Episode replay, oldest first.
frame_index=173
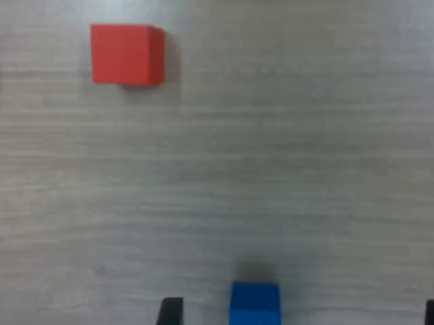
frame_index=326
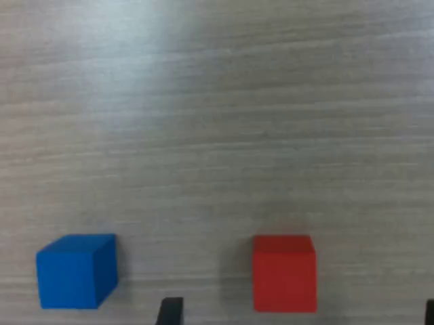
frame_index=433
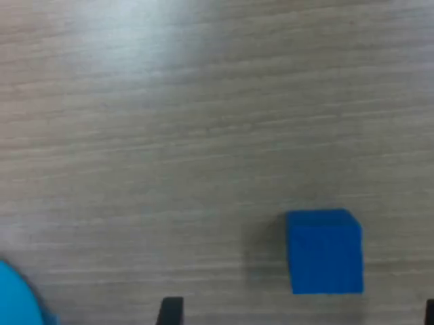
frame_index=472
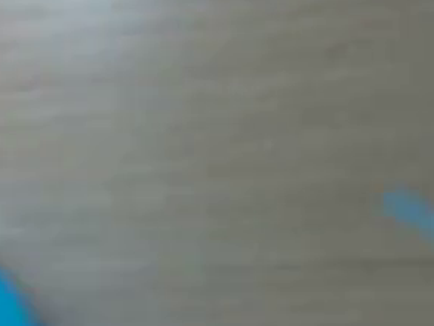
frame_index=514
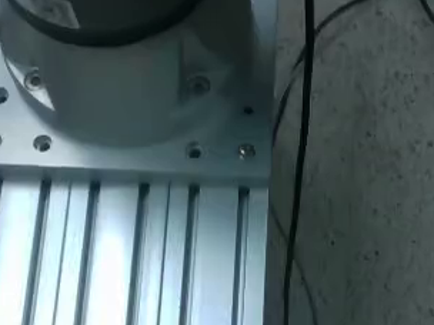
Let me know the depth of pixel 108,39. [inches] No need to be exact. Around 17 inches
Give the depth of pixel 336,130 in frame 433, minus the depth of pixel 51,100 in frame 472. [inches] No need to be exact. -4 inches
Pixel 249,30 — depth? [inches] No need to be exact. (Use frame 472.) Around 10 inches
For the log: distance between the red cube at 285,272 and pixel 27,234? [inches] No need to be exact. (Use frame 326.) Around 5 inches
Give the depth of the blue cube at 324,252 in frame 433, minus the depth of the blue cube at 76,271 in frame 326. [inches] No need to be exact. -1 inch
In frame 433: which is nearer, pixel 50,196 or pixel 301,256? Pixel 301,256
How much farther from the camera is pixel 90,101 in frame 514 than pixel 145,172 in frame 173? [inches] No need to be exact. 10 inches
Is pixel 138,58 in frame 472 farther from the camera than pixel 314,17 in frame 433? Yes
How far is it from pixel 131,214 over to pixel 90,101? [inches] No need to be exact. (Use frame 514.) Around 3 inches
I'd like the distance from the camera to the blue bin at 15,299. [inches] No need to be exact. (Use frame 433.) Around 7 inches
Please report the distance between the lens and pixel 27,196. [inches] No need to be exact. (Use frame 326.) Around 8 inches
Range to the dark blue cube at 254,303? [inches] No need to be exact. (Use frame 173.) Around 8 inches
